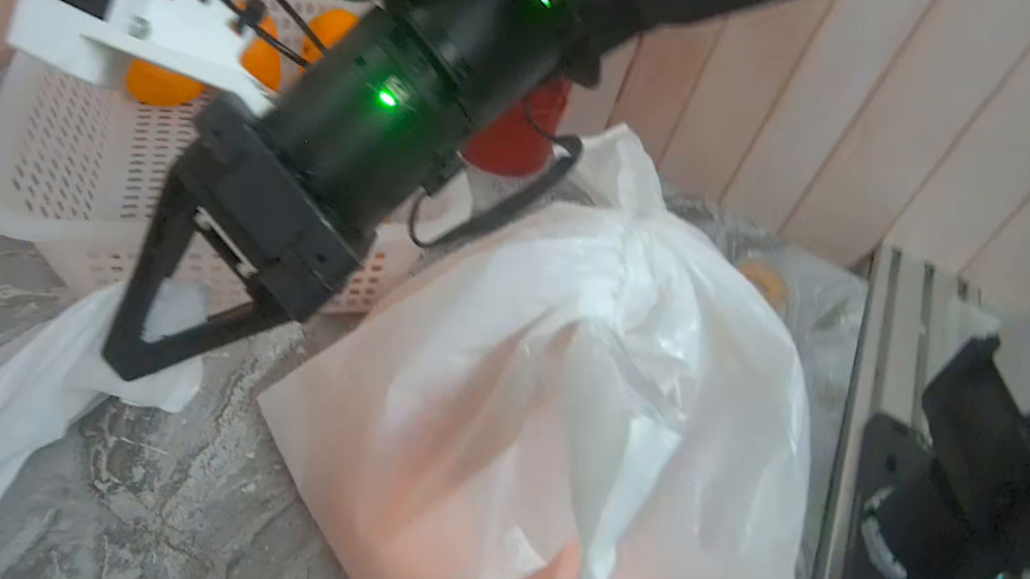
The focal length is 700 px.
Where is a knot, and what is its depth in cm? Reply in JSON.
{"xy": [626, 245], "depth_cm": 29.8}
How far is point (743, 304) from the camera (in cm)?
29.4
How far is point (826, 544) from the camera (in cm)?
43.0
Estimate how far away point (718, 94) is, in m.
0.652
